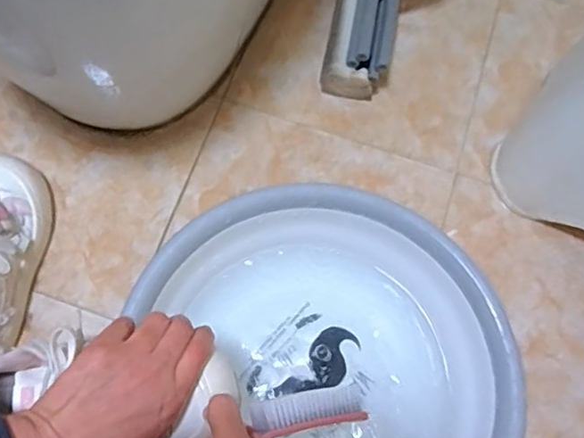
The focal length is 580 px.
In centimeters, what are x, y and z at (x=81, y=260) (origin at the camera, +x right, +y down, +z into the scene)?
(-23.4, 4.6, 63.3)

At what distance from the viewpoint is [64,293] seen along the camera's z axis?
62.2cm

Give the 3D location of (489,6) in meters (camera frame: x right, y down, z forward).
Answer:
(0.265, -0.287, 0.796)

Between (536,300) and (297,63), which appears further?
(297,63)

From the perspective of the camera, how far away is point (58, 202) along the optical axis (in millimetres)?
656

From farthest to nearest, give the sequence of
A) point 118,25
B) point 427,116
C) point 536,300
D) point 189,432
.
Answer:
point 427,116 > point 536,300 > point 118,25 > point 189,432

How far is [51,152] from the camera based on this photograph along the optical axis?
67.7 cm

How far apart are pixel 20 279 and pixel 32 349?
0.214 metres

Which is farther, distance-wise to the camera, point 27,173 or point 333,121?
point 333,121

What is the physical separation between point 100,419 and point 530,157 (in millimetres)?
505

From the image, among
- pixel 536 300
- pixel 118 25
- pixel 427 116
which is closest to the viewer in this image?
pixel 118 25

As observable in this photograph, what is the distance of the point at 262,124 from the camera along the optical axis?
71.2 centimetres

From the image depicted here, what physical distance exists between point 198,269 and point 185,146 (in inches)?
7.75

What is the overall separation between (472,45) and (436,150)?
0.545ft

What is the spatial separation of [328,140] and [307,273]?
179mm

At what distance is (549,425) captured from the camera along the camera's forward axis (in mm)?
608

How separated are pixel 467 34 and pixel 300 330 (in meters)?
0.454

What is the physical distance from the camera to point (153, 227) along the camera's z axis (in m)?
0.652

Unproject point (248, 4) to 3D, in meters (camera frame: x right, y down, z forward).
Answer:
(-0.049, -0.239, 0.644)

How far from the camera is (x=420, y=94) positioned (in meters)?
0.747

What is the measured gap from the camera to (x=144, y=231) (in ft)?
2.129

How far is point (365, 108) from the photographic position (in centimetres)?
73.4

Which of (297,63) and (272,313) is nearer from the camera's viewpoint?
(272,313)
